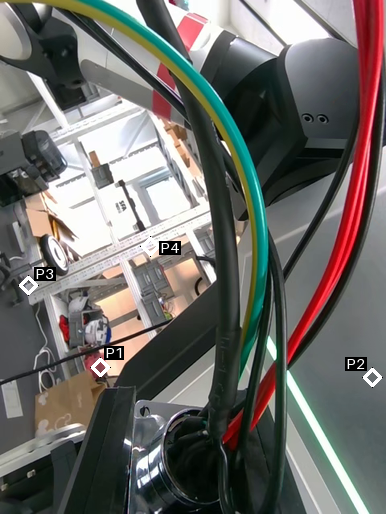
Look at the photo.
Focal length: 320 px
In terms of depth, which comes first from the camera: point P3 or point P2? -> point P2
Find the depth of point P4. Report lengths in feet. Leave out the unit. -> 9
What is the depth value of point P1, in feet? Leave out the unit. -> 9
